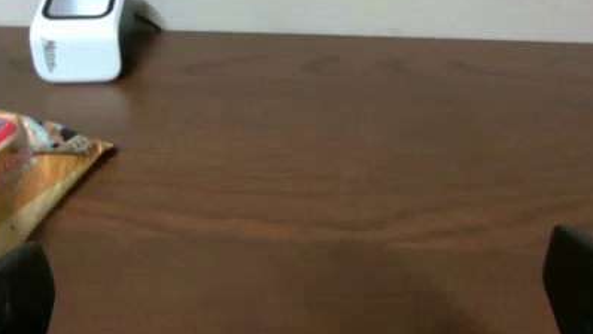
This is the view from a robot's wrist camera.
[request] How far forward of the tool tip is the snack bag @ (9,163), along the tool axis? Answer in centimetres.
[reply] Roughly 19.2 cm ahead of the tips.
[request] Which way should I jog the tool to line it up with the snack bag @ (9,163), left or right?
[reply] Looks like left.
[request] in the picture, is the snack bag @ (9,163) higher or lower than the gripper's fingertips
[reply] The snack bag @ (9,163) is higher in the picture.
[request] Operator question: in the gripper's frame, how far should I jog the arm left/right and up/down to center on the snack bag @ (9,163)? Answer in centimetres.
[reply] The gripper should go 18.0 cm to the left and 9.2 cm down.
